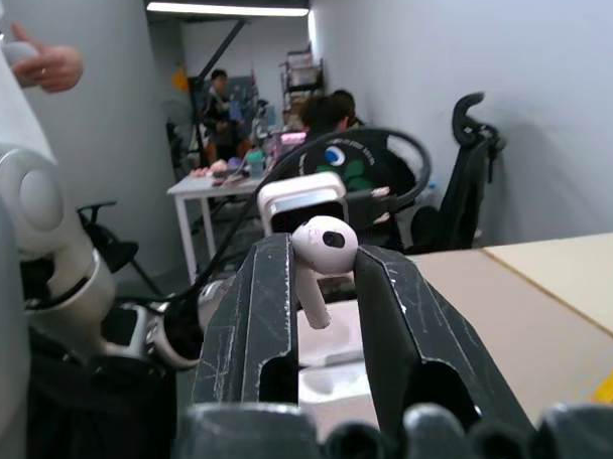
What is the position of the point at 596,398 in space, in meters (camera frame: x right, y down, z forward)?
(0.246, 0.144, 0.342)

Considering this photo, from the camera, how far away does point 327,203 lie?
214 millimetres

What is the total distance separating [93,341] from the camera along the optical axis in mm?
316

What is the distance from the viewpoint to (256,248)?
88mm

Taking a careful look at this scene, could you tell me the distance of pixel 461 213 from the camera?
117.9 centimetres

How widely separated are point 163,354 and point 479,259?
58.9cm

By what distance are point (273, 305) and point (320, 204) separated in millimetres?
149

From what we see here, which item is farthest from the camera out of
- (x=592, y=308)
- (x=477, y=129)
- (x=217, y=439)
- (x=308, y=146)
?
(x=477, y=129)

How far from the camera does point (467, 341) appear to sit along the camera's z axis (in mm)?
65

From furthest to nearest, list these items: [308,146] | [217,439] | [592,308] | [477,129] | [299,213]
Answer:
[477,129]
[592,308]
[308,146]
[299,213]
[217,439]

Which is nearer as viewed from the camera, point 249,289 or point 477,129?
point 249,289

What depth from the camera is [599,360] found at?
426 mm

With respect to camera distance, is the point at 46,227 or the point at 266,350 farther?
the point at 46,227

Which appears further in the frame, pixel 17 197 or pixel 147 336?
pixel 147 336

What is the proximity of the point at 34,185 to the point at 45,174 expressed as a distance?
0.041ft

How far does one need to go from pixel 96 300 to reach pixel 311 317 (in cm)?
23.8

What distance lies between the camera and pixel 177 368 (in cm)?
34.4

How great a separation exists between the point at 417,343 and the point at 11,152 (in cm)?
24.6

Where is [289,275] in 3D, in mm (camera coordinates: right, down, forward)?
(-3, 9, 76)

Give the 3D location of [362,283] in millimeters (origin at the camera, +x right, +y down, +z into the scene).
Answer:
(13, 12, 92)

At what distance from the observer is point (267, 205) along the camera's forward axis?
0.214m

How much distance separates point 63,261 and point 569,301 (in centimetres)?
60.5

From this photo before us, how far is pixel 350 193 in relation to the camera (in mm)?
228
